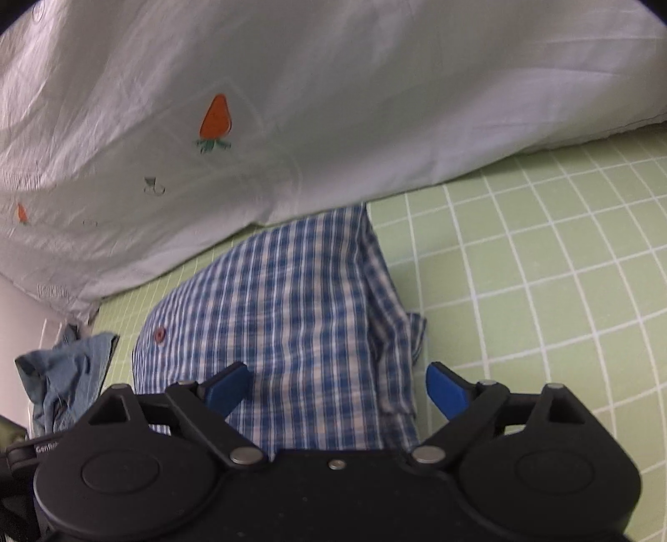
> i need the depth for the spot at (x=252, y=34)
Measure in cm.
15.7 centimeters.
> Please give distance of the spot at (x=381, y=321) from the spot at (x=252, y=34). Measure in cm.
21.3 centimeters.
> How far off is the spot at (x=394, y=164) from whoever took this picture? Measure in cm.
27.3 centimeters.
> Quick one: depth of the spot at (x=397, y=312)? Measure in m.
0.172 meters.
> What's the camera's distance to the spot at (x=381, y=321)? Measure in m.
0.171 meters.
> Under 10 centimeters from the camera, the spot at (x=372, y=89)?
No.
